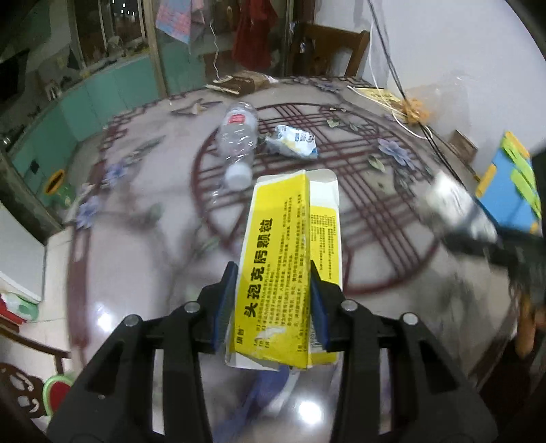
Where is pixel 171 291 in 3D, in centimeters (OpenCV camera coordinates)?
(-10.7, 8.2, 19.5)

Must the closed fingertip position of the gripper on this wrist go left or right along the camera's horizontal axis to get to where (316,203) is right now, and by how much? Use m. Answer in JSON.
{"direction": "right", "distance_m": 0.033}

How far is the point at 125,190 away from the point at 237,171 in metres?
0.20

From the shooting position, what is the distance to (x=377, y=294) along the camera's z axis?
0.20m

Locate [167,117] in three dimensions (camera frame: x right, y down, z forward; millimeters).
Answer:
(-245, -228, 410)

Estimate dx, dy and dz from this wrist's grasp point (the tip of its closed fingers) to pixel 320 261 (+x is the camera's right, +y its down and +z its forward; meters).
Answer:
(0.032, -0.004, 0.001)

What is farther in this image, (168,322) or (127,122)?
(127,122)

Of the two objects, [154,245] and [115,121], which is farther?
[115,121]

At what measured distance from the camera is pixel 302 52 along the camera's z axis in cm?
79.0

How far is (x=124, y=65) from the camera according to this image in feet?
4.38

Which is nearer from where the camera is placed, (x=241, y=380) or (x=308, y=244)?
(x=308, y=244)

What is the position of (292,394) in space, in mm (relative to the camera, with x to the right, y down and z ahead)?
(19, 166, 140)

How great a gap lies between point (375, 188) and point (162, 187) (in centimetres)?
32.0

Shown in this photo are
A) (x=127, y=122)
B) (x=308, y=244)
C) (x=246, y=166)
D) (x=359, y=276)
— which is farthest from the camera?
(x=127, y=122)

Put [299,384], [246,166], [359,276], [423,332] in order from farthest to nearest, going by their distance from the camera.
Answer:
[246,166]
[359,276]
[299,384]
[423,332]

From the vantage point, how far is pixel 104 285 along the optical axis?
0.612 ft

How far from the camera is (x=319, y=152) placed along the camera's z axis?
333mm

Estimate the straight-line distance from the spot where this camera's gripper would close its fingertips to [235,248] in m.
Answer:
0.10

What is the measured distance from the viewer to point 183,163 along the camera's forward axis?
0.31 metres

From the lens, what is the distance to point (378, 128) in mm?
403

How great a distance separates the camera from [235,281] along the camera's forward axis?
107 millimetres

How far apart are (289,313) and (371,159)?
32.5cm

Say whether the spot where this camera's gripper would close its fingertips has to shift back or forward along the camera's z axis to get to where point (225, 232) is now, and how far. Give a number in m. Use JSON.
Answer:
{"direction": "forward", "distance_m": 0.110}

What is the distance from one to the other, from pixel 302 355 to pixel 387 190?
0.938ft

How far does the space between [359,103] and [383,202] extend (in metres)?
0.36

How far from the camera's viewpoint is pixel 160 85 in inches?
30.81

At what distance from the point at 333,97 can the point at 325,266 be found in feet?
1.70
